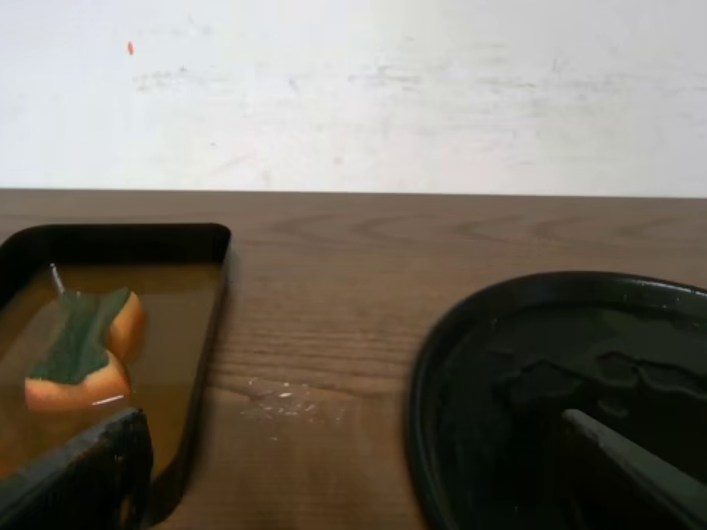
Is the black tray near (650,352) to the gripper's left or to its right?
=> right
how far forward must the claw go to be level with the black tray near (650,352)
Roughly is fine. Don't use digits.
=> two hundred twenty-nine millimetres
